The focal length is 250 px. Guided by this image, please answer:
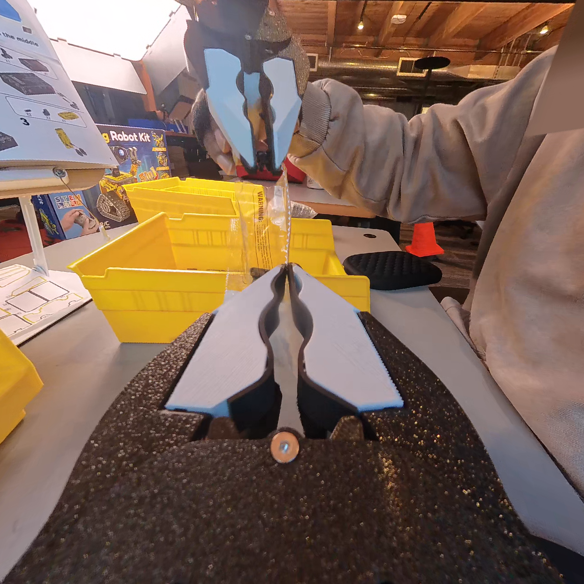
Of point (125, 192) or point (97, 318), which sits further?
point (125, 192)

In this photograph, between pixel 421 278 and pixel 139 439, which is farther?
pixel 421 278

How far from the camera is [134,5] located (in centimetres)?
45.3

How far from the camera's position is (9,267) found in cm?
36.2

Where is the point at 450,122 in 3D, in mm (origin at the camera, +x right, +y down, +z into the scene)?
(213, -228, 330)

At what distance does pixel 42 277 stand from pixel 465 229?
409.4 cm

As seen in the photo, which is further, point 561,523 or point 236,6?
point 236,6

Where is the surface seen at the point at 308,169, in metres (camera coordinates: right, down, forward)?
(0.025, -0.180, 0.359)

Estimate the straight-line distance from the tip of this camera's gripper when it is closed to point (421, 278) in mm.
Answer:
378

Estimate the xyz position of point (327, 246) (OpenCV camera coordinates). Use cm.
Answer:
(6.2, -8.1, 43.5)

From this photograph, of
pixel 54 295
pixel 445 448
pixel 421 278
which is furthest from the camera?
pixel 421 278

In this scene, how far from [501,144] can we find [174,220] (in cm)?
46.7

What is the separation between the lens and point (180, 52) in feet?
1.741

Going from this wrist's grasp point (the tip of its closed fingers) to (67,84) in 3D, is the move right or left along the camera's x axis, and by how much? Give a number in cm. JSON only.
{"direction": "left", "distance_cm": 28.5}

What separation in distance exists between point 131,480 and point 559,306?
0.318m

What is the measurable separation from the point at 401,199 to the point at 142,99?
0.705 metres

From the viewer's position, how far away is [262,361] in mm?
76

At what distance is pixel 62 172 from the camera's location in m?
0.292

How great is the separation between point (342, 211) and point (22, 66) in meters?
0.654

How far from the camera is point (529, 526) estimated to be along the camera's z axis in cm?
16.3

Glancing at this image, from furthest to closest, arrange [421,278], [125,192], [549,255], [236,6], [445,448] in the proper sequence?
[125,192], [421,278], [549,255], [236,6], [445,448]

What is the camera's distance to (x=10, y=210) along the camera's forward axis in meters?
2.160

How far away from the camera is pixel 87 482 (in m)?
0.050

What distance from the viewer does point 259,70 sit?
19.9cm

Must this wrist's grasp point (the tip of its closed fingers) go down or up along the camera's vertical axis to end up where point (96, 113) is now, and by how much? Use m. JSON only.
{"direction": "up", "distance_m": 0.389}

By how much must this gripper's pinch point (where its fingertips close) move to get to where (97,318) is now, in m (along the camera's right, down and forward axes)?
(-0.254, 0.048, 0.168)

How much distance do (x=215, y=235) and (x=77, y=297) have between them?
0.212 meters
